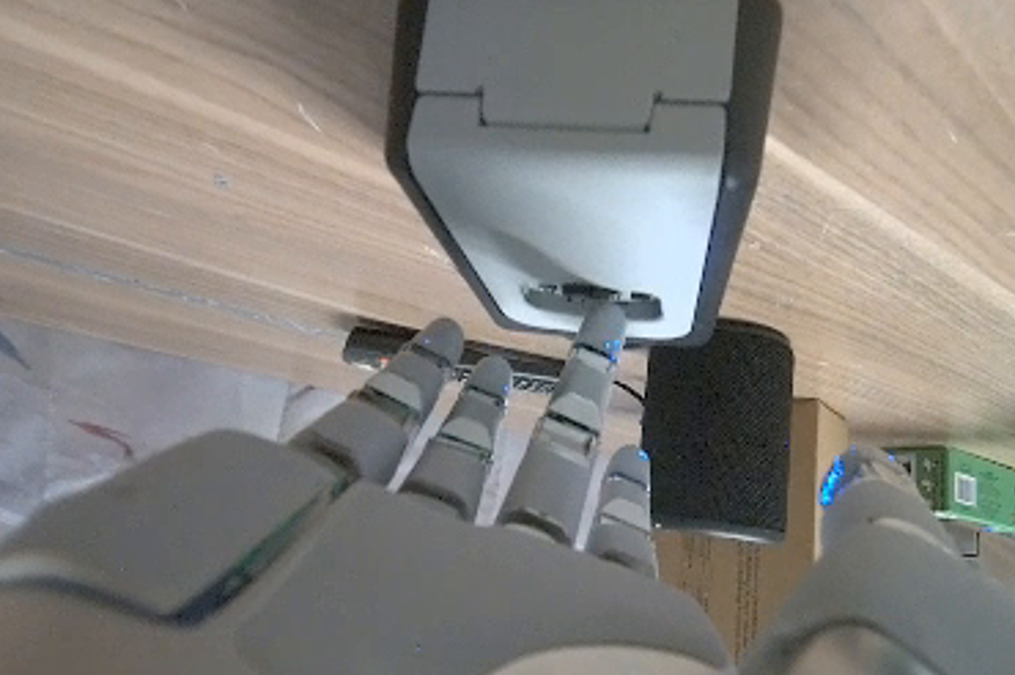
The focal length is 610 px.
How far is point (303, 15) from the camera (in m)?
0.154
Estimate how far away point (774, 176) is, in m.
0.193
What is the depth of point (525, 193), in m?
0.142
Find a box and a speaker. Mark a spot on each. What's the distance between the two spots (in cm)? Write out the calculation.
Box: at (977, 489), depth ≈ 55.5 cm
Speaker: at (714, 432), depth ≈ 30.7 cm
Offset in the image plane ≈ 30.8 cm
Depth offset = 55.5 - 30.7 = 24.8 cm
Total distance = √(offset in the image plane² + depth offset²) = √(30.8² + 24.8²) = 39.5 cm
